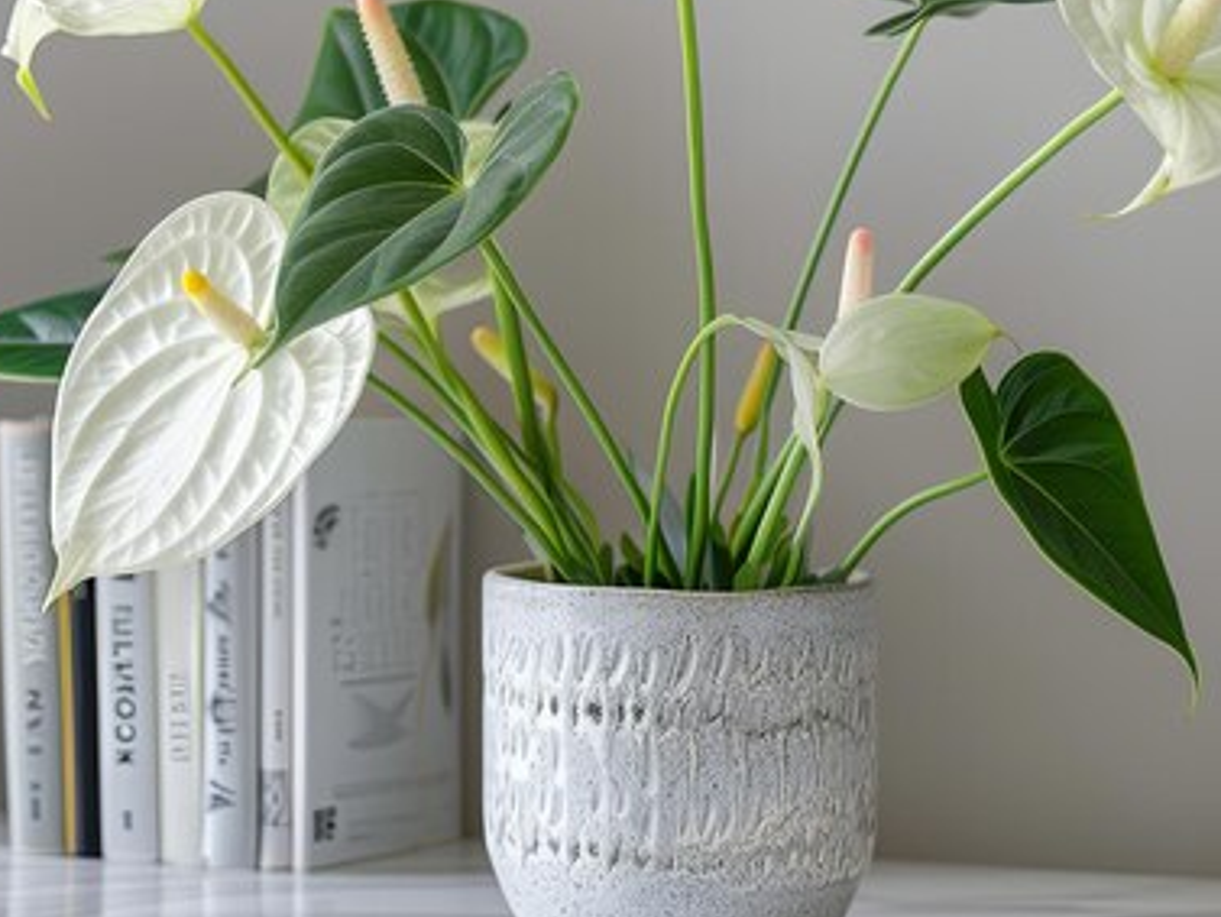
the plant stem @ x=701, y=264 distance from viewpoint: 1.65 m.
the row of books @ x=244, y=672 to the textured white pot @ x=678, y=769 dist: 0.28 m.
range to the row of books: 1.85 m.
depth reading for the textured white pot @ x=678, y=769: 1.63 m.
